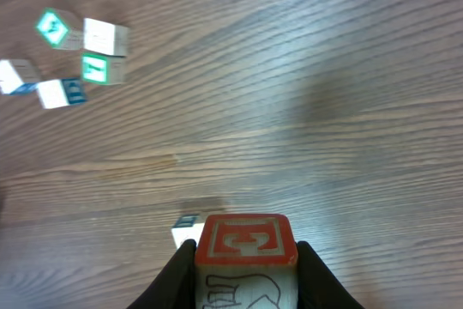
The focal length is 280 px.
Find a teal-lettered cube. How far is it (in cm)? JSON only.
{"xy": [102, 68], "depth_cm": 29.3}
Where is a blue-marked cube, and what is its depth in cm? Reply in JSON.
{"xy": [61, 93], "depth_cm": 31.2}
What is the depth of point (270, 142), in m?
0.318
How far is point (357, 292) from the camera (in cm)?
35.9
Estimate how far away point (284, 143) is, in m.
0.316
